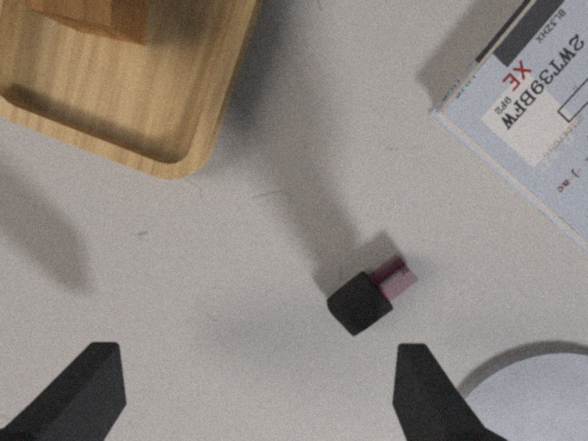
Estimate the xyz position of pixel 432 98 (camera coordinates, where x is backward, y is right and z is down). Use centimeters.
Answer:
(-12.0, 5.1, -4.5)

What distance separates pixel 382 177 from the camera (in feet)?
0.420

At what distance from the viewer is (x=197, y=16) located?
0.109 m

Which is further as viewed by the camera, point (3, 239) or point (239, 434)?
point (239, 434)

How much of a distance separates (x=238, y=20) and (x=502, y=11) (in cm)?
9.0

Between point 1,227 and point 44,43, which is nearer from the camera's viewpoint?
point 44,43

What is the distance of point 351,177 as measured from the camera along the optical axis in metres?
0.128

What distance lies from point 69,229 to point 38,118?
0.044 metres

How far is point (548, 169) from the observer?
4.59 inches

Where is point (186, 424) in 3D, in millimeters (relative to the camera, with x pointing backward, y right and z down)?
(-160, -52, 100)

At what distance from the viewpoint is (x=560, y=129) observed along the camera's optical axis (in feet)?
0.370

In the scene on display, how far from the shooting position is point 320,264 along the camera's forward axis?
138 millimetres

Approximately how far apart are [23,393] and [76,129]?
13.1 cm

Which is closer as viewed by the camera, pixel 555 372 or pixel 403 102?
pixel 403 102

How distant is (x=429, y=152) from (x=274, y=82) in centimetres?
6.4

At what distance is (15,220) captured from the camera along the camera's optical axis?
0.429ft

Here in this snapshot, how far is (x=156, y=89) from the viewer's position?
0.379ft
